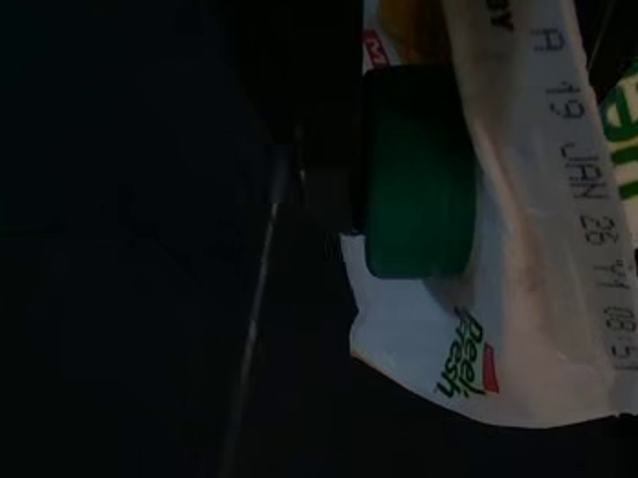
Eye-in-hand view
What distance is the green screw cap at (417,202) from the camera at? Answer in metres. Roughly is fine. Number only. 0.08
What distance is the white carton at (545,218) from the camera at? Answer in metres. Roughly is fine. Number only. 0.08
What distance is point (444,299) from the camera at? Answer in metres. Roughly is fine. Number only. 0.10
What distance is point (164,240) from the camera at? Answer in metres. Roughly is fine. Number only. 0.56
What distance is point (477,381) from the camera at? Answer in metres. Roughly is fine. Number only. 0.10
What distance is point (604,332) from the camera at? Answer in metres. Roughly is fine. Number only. 0.08
